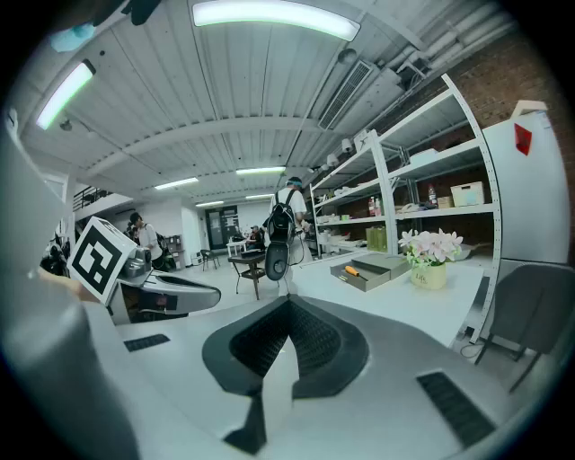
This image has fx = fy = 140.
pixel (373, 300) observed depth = 36 cm
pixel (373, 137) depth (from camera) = 122 cm
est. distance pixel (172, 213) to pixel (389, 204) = 643 cm
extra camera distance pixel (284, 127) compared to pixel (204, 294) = 181 cm
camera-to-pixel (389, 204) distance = 123 cm
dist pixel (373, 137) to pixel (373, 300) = 170 cm
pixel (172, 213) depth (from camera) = 435 cm
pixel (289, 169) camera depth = 413 cm
